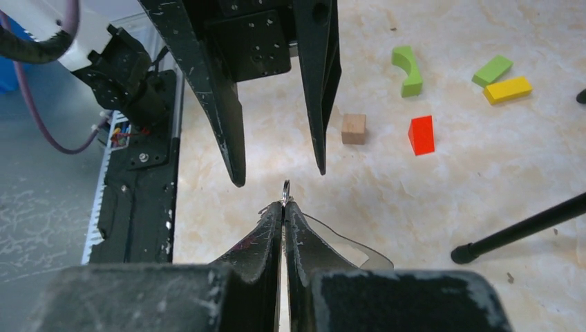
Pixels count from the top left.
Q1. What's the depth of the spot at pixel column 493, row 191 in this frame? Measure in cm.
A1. approximately 34.8 cm

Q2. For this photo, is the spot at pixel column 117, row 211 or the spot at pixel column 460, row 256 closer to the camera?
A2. the spot at pixel column 460, row 256

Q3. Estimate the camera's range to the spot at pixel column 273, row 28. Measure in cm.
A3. approximately 15.7 cm

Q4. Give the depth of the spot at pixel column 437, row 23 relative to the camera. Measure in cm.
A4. approximately 48.6 cm

